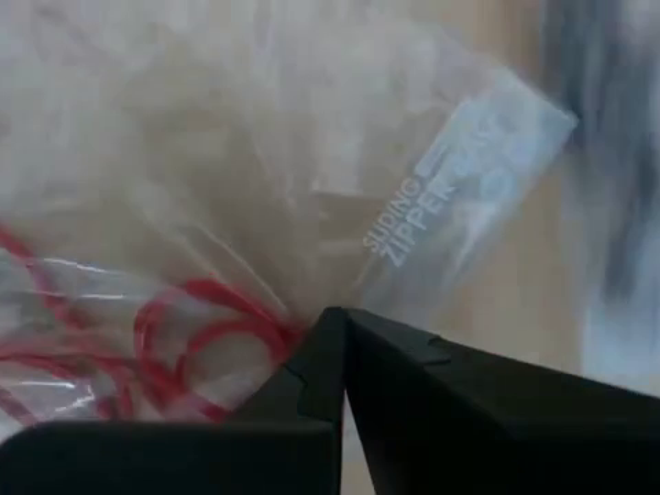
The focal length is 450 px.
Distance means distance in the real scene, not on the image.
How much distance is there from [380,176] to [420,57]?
0.03 metres

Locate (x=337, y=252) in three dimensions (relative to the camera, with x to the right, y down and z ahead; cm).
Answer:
(0.2, 0.1, 10.7)

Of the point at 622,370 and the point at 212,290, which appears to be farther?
the point at 622,370

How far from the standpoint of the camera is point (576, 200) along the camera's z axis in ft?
0.38

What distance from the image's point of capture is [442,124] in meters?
0.11

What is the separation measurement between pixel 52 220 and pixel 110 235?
0.01 m

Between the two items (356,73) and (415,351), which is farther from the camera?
(356,73)

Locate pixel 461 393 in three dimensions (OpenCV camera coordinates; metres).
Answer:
(0.016, 0.018, 0.057)

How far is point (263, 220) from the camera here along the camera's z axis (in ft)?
0.34

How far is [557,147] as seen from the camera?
11.3 centimetres

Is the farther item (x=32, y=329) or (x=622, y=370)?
(x=622, y=370)

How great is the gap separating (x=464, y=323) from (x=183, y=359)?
7.1 centimetres

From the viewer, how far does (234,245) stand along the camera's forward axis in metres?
0.10

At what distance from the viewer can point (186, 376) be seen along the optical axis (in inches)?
4.15

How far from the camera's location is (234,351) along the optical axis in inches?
4.20

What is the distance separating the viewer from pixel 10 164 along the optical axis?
91 mm

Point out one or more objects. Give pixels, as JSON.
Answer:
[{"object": "red-band bag", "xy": [270, 179]}]
